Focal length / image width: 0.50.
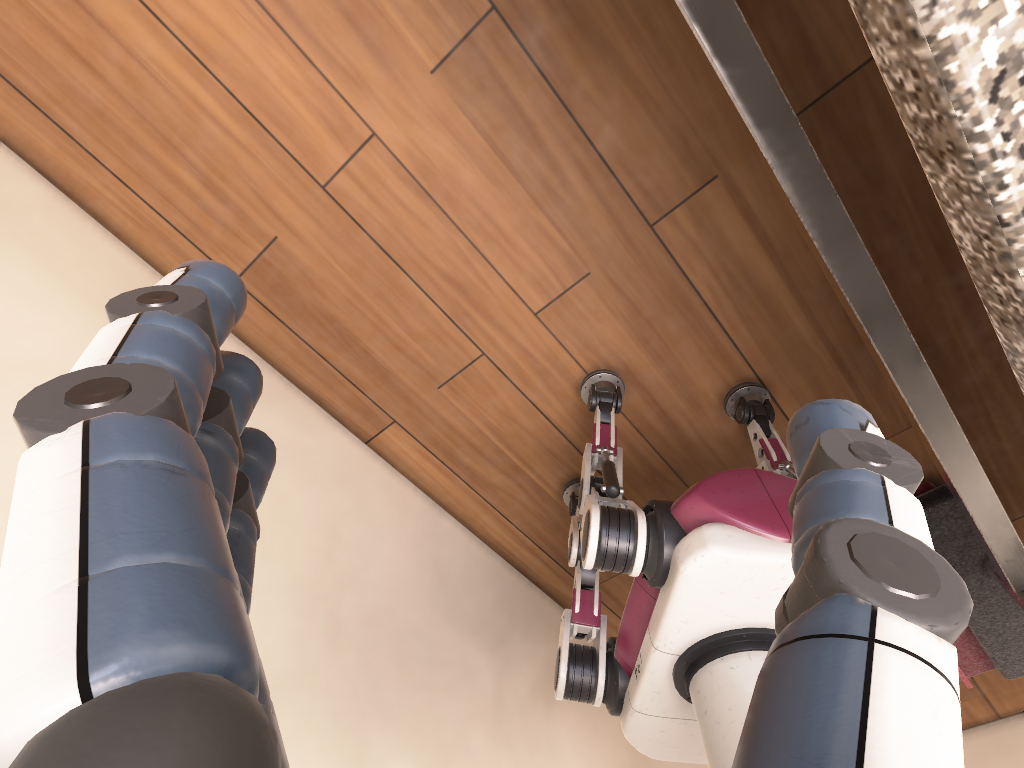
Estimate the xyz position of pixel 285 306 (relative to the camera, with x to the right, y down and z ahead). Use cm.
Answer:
(-47.0, -16.1, 110.6)

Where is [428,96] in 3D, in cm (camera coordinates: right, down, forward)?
(-14.1, -48.6, 90.1)

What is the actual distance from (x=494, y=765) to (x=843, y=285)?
108.1cm

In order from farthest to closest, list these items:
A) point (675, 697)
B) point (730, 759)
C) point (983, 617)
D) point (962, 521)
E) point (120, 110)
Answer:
point (983, 617), point (962, 521), point (120, 110), point (675, 697), point (730, 759)

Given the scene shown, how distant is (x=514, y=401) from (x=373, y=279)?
40.2 centimetres

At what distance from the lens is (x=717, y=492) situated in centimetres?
72.9

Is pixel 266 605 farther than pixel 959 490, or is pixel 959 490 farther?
pixel 959 490

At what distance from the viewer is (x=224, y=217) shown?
3.334ft

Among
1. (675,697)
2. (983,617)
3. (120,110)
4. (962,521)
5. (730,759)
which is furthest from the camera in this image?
(983,617)

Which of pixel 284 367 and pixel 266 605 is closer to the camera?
pixel 266 605

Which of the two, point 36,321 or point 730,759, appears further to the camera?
point 36,321

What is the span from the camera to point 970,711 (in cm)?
177.5

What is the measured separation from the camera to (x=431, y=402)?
3.990ft

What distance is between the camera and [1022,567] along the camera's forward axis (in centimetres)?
118.7

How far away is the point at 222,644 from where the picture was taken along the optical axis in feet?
0.15

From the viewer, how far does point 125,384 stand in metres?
0.07

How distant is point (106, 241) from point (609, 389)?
102.4 centimetres

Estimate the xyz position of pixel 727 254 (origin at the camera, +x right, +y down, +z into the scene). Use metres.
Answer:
(0.413, -0.248, 1.022)

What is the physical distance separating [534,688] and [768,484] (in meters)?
0.83

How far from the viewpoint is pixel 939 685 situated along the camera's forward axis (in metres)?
0.07

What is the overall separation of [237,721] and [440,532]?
4.341 ft

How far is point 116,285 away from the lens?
97.3 cm
